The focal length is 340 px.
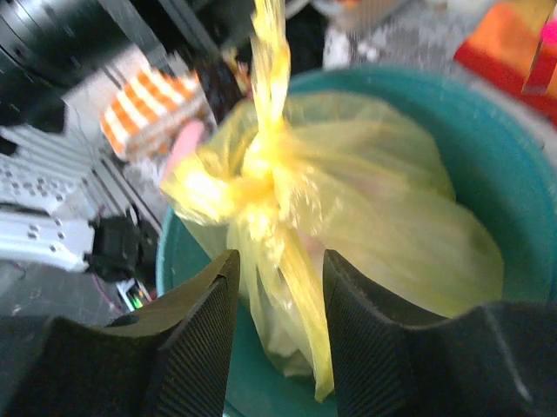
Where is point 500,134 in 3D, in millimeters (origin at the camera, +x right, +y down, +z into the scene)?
(130, -47, 196)

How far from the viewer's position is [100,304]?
0.613 m

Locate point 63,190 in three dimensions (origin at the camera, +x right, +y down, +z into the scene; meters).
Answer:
(-0.491, -0.052, 0.758)

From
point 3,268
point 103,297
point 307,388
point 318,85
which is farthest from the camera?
point 3,268

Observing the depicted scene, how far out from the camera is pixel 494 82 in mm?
437

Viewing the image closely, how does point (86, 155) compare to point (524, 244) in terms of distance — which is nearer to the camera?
point (524, 244)

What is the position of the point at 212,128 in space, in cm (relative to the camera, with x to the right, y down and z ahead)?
(-13.1, -16.6, 65.8)

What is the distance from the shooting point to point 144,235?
52.9cm

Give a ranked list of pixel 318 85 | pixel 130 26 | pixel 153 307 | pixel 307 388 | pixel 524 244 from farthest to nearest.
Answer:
pixel 318 85 → pixel 307 388 → pixel 524 244 → pixel 130 26 → pixel 153 307

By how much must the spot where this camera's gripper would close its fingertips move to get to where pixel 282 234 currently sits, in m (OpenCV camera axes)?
(0.001, -0.007, 0.024)

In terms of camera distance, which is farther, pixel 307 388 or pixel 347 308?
pixel 307 388

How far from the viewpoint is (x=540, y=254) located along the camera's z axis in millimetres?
184

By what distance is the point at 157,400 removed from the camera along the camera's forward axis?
61mm

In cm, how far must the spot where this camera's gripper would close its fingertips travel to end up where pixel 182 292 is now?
6.1

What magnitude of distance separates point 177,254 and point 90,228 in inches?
11.17

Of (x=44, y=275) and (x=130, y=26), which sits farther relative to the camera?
(x=44, y=275)

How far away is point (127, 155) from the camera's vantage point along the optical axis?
2.081 feet

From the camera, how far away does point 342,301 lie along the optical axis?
0.100m

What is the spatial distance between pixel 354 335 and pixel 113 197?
0.730 metres

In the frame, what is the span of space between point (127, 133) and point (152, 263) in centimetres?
25.6

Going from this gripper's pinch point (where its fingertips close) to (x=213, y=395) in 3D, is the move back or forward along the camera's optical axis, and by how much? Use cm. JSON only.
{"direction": "back", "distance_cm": 5.5}

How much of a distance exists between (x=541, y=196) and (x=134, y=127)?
61.2 cm

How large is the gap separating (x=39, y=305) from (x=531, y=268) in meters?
0.808

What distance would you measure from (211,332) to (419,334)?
63mm

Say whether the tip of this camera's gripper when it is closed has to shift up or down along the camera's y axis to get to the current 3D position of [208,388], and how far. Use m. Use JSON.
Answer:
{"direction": "down", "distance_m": 0.028}

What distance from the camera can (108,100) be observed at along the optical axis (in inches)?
27.73

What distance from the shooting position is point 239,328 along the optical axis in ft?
0.788
